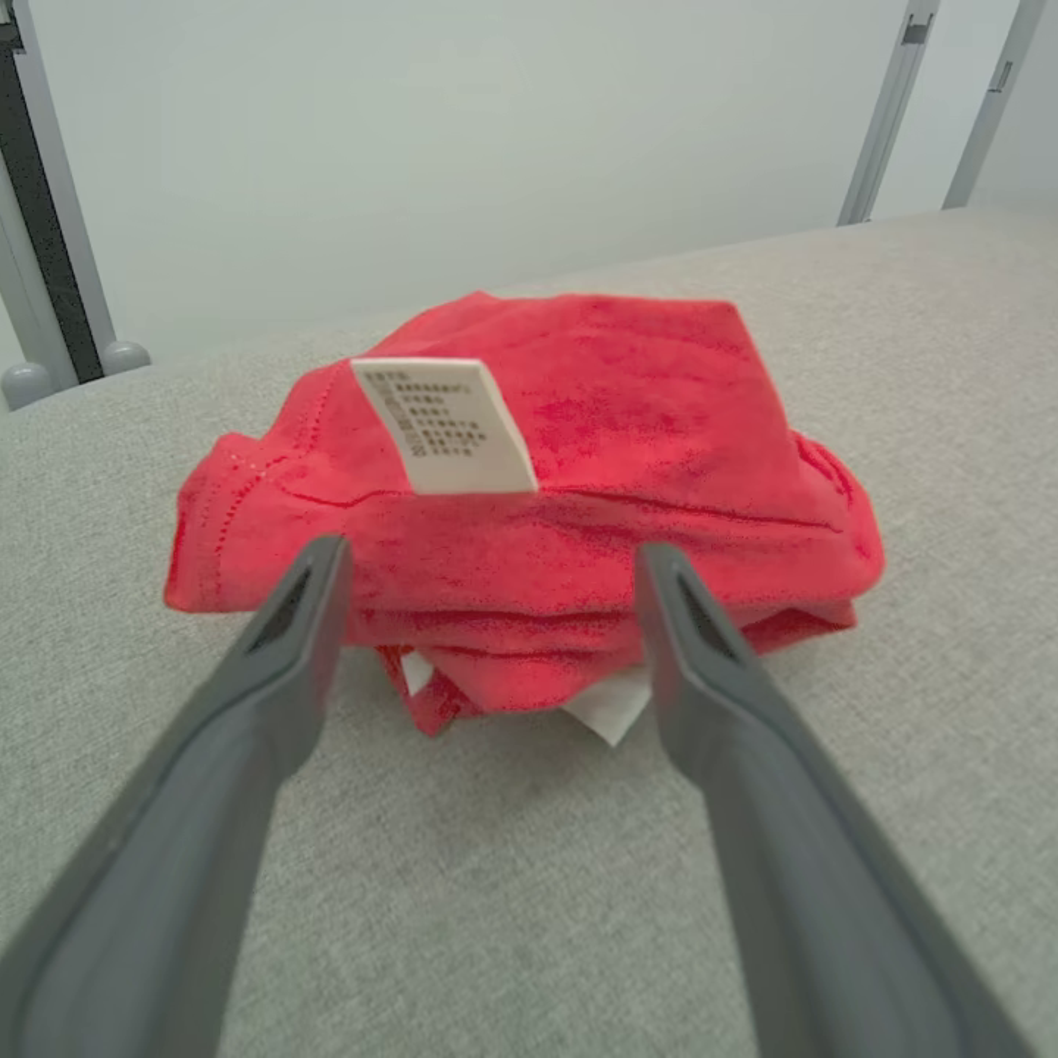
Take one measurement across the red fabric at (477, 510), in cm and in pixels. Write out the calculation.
Actual span ≈ 13.6 cm
Endpoints: (165, 594), (788, 427)
Apparent span = sqrt((788 - 165)^2 + (594 - 427)^2) = 645 px
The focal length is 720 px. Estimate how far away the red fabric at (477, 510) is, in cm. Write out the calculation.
Distance from the camera = focal length * actual span / apparent span = 720 * 13.6 / 645 = 15.2 cm
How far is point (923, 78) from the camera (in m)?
0.937
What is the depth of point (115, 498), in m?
0.286
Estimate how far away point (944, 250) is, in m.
0.523
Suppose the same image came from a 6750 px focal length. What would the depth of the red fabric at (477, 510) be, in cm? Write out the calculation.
Distance from the camera = focal length * actual span / apparent span = 6750 * 13.6 / 645 = 142.3 cm
